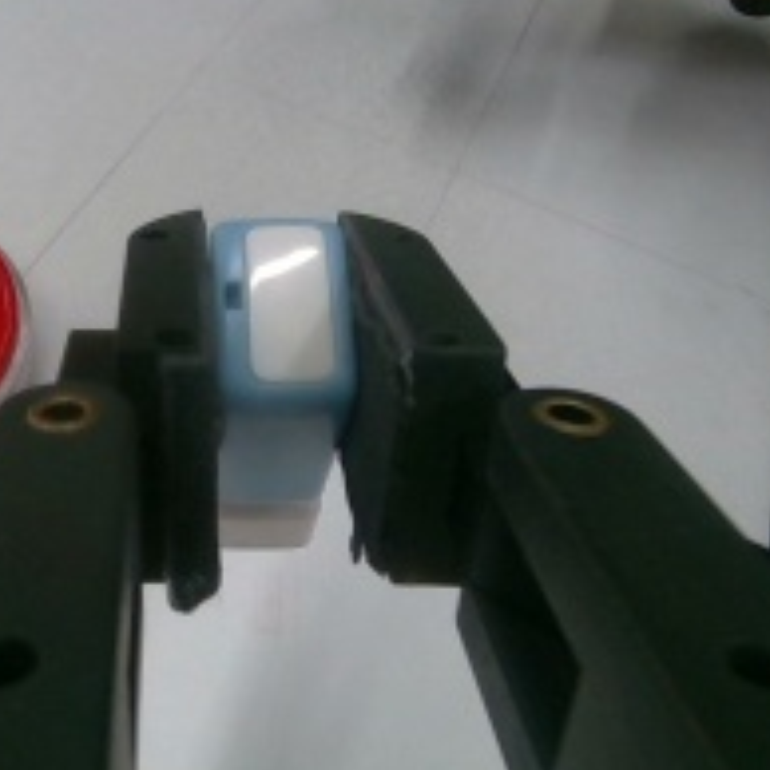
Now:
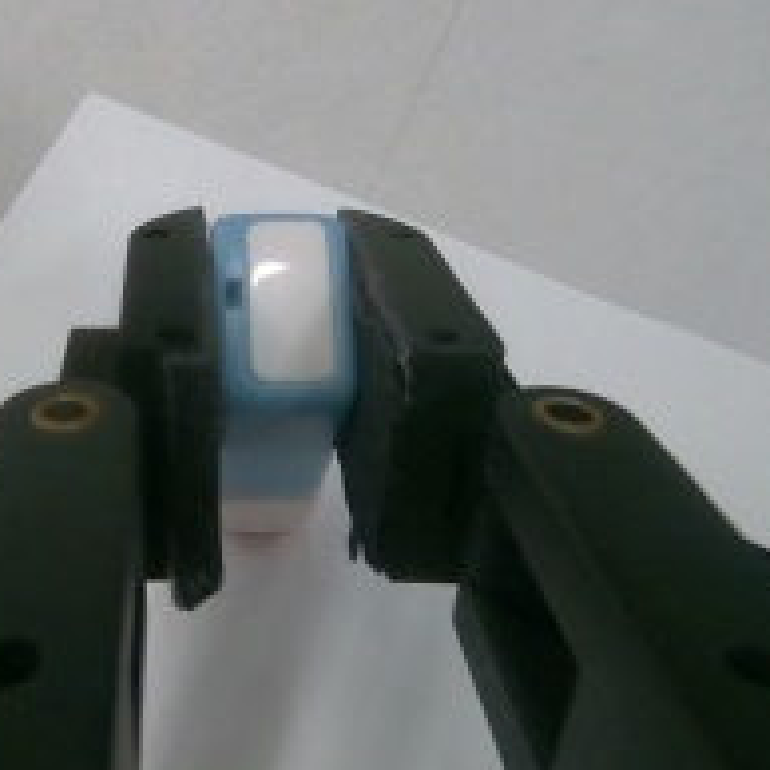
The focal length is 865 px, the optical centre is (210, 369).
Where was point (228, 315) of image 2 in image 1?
moved
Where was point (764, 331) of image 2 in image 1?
hidden
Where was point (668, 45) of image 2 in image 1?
[548, 313]
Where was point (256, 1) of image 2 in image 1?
hidden
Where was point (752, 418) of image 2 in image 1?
hidden
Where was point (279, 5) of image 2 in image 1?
hidden
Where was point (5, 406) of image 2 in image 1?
on the gripper
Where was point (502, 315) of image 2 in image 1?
hidden
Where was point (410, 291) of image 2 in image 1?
on the gripper
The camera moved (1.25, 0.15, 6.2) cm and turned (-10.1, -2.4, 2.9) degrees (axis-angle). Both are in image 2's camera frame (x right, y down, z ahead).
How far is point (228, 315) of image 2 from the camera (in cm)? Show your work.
Match in image 1: it moved, so can't triangulate
Estimated depth ≈ 10.0 cm
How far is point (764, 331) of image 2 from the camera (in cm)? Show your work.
Match in image 1: hidden, so can't triangulate
Estimated depth ≈ 14.7 cm
